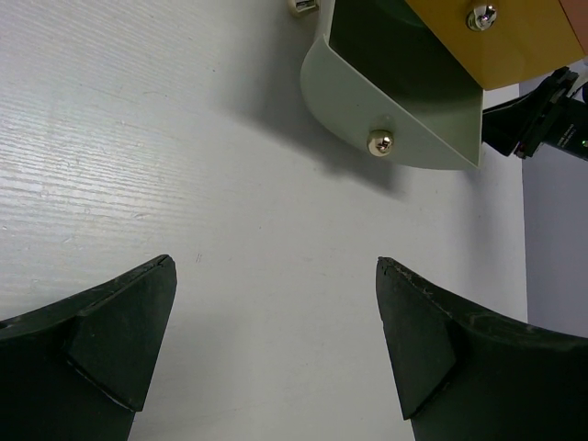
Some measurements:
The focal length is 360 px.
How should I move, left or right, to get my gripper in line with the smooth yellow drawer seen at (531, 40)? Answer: Right, as far as I can tell.
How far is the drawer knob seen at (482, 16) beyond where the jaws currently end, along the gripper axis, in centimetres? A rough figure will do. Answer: Close to 20 centimetres.
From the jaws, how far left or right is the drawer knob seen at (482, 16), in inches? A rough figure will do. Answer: 6 inches to the right.
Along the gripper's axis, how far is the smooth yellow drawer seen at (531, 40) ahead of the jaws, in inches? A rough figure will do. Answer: Around 8 inches to go.
